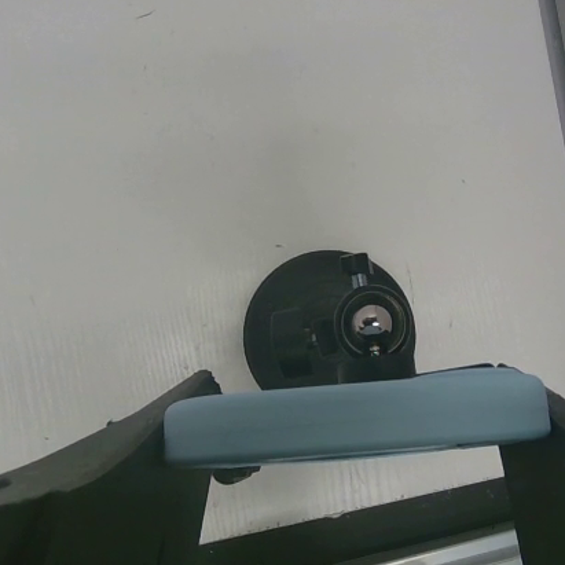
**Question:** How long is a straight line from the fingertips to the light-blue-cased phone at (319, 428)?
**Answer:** approximately 1.9 inches

